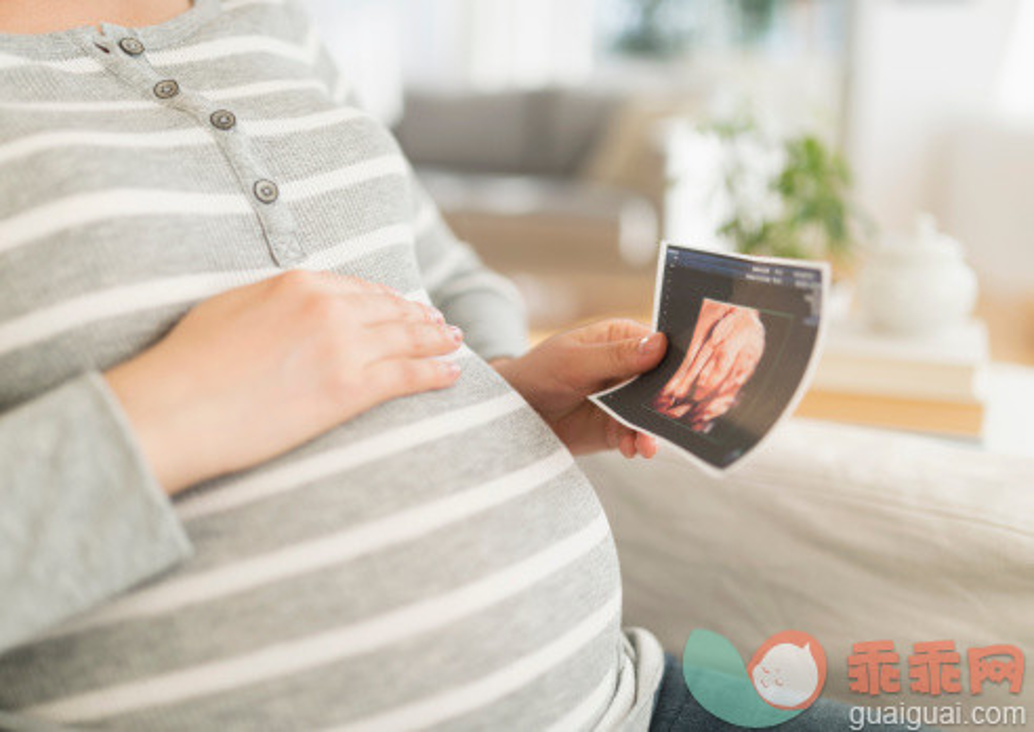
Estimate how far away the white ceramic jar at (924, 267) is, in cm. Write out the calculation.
Edge pixels: (920, 213), (919, 335)
Real size: about 17.3 cm
Size in pixels = sqrt((920 - 919)^2 + (335 - 213)^2) = 122 px
Focal length: about 1020 px
Distance = focal length * real size / size in pixels = 1020 * 17.3 / 122 = 144.6 cm
